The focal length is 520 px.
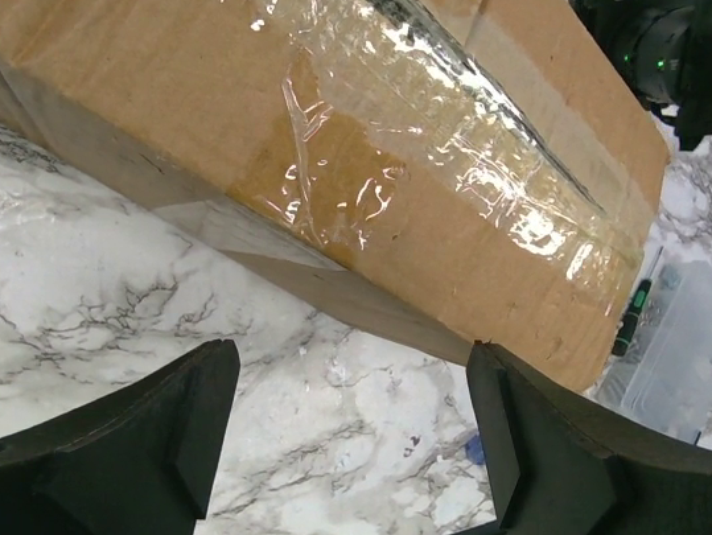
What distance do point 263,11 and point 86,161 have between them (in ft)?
0.486

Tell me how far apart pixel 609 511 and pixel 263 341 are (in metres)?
0.317

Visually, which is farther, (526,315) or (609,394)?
(609,394)

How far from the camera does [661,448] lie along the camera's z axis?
0.230 ft

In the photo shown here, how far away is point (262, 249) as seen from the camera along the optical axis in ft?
0.718

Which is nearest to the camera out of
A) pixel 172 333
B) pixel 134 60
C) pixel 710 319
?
pixel 134 60

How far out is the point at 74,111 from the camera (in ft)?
0.450

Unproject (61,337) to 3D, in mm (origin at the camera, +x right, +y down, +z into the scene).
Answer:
(-172, 41, 305)

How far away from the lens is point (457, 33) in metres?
0.167

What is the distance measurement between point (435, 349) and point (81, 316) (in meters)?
0.209

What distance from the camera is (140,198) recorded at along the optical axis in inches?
10.93

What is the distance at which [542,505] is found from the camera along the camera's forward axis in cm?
8.9

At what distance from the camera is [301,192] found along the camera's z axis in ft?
0.502

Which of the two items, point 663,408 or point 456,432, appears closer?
point 456,432

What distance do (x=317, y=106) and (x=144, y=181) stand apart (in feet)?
0.290

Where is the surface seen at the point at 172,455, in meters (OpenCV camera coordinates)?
(-0.037, 0.038, 0.104)

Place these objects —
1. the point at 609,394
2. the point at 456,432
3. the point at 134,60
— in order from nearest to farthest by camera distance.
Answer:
the point at 134,60
the point at 456,432
the point at 609,394

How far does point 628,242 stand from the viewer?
0.213m

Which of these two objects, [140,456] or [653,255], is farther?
[653,255]

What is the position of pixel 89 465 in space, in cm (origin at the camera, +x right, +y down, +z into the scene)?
(-3.9, 2.9, 7.5)

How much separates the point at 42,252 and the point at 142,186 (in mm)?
116

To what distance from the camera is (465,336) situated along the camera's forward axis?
188 mm

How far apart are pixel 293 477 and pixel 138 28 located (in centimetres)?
32.7
